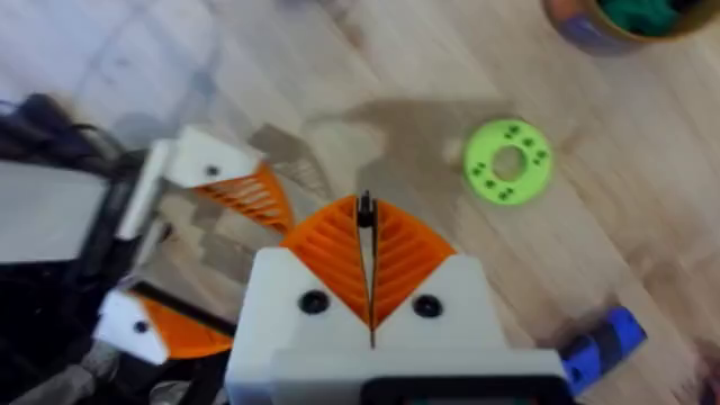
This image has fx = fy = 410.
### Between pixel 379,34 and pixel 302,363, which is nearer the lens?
pixel 302,363

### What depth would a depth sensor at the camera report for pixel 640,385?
491 mm

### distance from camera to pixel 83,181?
252 mm

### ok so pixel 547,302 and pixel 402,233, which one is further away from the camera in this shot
pixel 547,302

